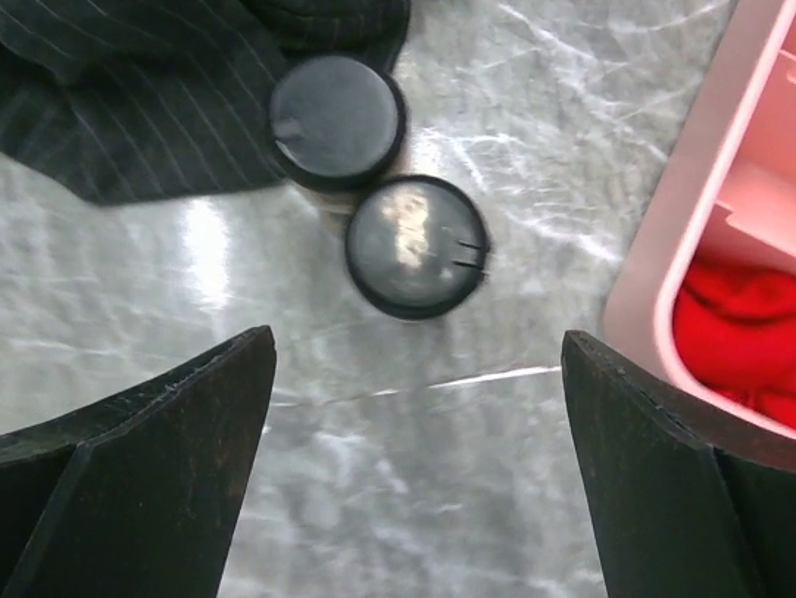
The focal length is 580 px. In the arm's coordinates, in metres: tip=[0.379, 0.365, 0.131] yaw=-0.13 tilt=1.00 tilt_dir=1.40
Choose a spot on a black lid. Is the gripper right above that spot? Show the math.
Black lid: at (415, 236)
Going straight down, the gripper lands at: (409, 342)
Error right in the image: about 0.000 m
Error up in the image: about 0.028 m
Image right, in the arm's axes = (cos(yaw), sin(yaw)) = (cos(-0.13), sin(-0.13)) = (0.992, -0.130)
Image up, in the arm's axes = (-sin(yaw), cos(yaw)) = (0.130, 0.992)
Move = error right * image right + error up * image up = 0.000 * (0.992, -0.130) + 0.028 * (0.130, 0.992) = (0.004, 0.028) m
New position = tip + move = (0.379, 0.365) + (0.004, 0.028) = (0.383, 0.393) m
Distance to move = sqrt(0.004^2 + 0.028^2) = 0.028 m
Lined up (within 0.02 m)? 0.028 >= 0.02, so no
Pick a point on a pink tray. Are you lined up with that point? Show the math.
Pink tray: at (779, 178)
Going straight down, the gripper lands at: (409, 342)
Error right in the image: about 0.173 m
Error up in the image: about 0.076 m
Image right, in the arm's axes = (cos(yaw), sin(yaw)) = (cos(-0.13), sin(-0.13)) = (0.992, -0.130)
Image up, in the arm's axes = (-sin(yaw), cos(yaw)) = (0.130, 0.992)
Move = error right * image right + error up * image up = 0.173 * (0.992, -0.130) + 0.076 * (0.130, 0.992) = (0.181, 0.053) m
New position = tip + move = (0.379, 0.365) + (0.181, 0.053) = (0.560, 0.418) m
Distance to move = sqrt(0.181^2 + 0.053^2) = 0.189 m
Lined up (within 0.02 m)? 0.189 >= 0.02, so no
